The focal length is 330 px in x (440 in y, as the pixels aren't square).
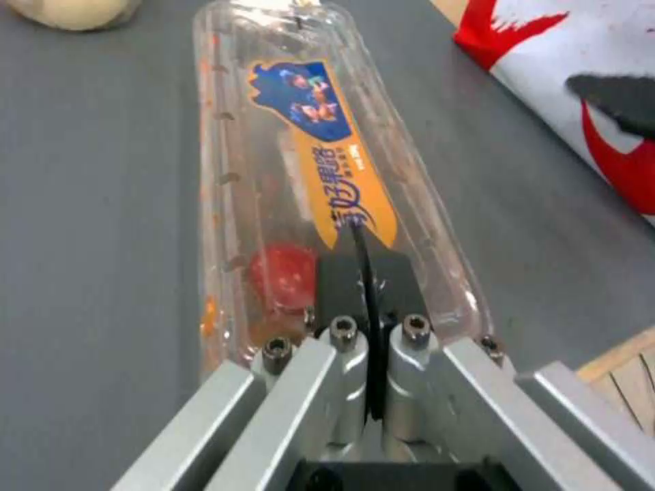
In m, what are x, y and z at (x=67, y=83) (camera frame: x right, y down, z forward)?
(-0.142, -0.068, 0.181)

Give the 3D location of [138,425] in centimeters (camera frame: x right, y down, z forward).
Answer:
(-6.2, 4.4, 10.9)

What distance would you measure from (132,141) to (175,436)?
0.143 meters

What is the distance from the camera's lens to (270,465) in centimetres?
6.1

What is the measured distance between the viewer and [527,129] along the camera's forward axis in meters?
0.303

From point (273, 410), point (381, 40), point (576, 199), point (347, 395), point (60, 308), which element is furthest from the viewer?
point (381, 40)

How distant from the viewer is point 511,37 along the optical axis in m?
0.313

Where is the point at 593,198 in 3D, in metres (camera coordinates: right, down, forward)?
(0.217, -0.031, 0.267)

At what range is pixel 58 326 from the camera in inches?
4.62

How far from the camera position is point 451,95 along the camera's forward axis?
0.298 metres

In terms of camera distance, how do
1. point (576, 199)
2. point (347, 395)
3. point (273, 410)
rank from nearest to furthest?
1. point (273, 410)
2. point (347, 395)
3. point (576, 199)

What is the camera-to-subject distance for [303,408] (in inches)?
2.82

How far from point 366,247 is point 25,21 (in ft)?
0.759

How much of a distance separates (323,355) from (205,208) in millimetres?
102

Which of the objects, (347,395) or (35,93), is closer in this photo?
(347,395)

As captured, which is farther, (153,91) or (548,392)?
(153,91)

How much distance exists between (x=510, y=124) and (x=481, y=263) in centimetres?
16.1

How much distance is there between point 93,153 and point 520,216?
255 mm

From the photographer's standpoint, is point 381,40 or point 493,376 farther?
point 381,40

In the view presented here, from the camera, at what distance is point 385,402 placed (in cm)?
10.1

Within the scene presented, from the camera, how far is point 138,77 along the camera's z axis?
198 millimetres

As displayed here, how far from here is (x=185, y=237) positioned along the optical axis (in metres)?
0.149

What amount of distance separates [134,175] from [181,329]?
0.070 m
